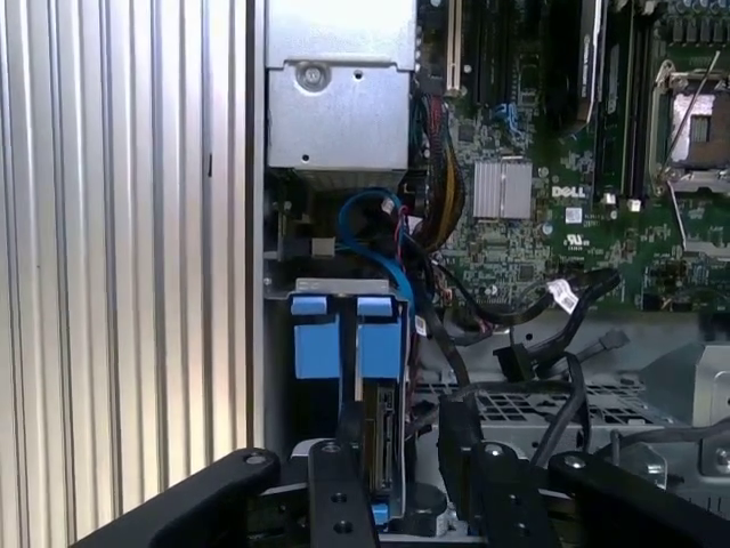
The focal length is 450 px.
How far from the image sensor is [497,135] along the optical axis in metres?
0.340

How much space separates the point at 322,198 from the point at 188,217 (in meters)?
0.137

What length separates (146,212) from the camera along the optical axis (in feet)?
1.191

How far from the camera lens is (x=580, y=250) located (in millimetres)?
350

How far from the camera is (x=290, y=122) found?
0.198 metres

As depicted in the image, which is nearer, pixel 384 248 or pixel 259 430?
pixel 259 430

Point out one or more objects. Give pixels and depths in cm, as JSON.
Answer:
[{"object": "flat silver-grey disk", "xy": [384, 438], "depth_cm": 22.5}]

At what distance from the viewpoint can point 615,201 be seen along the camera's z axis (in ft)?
1.079

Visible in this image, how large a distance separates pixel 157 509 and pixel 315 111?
0.164 m

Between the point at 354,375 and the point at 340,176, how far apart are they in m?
0.100

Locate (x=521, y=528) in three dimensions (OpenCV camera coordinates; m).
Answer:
(0.028, 0.045, 0.080)

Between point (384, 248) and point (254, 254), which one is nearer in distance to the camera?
point (254, 254)

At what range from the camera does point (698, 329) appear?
0.368 meters

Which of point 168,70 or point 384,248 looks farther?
point 168,70

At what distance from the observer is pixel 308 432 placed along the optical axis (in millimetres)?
309

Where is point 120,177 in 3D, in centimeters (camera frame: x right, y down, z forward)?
(-19.8, -8.2, 36.0)

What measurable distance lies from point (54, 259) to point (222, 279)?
0.139 metres

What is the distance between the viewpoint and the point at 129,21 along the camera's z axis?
35.0 centimetres
